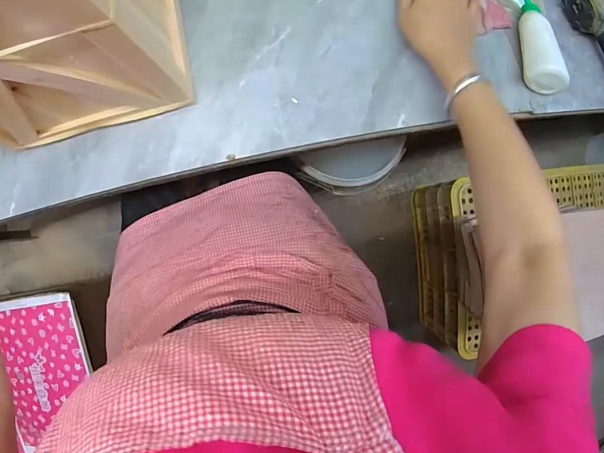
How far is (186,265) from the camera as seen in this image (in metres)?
0.519

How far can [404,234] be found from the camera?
1128 mm

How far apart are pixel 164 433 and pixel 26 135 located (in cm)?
39.7

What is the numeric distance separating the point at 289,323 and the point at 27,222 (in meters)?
1.217

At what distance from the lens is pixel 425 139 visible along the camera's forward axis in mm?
1039

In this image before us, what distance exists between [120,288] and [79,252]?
695 millimetres

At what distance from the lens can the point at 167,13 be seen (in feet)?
1.256

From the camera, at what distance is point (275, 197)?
564mm

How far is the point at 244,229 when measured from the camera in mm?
532

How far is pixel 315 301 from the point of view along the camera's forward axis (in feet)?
1.441

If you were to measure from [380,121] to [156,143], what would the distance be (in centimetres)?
25.8

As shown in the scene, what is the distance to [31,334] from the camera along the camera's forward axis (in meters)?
0.679

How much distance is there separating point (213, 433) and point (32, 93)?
0.346 meters

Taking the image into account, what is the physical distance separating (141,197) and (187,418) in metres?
0.484

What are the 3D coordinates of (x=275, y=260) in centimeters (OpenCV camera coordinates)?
(-3.5, 4.5, 51.7)

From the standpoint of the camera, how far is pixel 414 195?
3.570ft

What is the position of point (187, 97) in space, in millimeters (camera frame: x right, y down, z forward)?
(-119, -143, 400)

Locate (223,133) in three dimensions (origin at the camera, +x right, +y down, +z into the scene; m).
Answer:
(-0.085, -0.104, 0.424)
